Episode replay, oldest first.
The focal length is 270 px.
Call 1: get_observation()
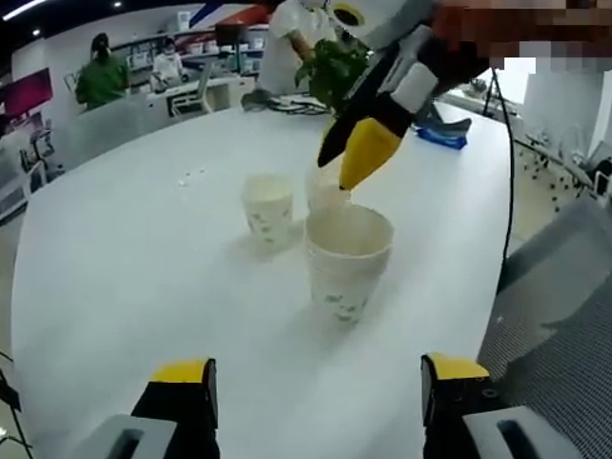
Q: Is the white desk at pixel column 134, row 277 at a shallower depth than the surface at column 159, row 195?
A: Yes
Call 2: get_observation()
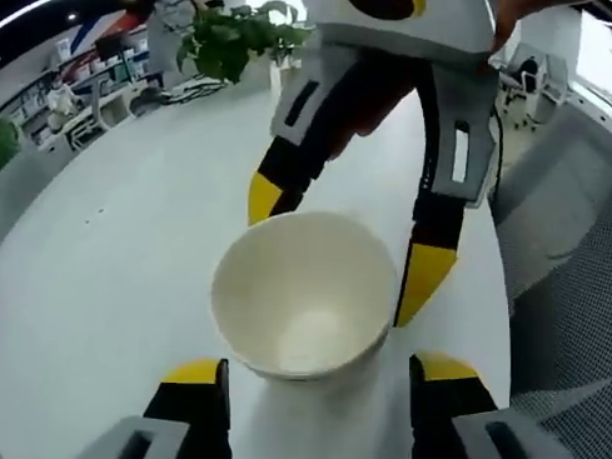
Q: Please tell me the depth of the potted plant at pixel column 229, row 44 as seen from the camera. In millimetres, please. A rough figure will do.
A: ~565 millimeters
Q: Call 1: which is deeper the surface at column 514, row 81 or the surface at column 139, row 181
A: The surface at column 514, row 81
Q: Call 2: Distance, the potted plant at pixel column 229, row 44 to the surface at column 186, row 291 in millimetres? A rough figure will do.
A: ~654 millimeters
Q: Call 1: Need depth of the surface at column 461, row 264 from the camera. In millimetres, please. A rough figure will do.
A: ~324 millimeters
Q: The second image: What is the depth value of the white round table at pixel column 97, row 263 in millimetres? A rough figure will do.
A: ~283 millimeters
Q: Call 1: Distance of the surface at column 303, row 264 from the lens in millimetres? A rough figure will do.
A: ~330 millimeters
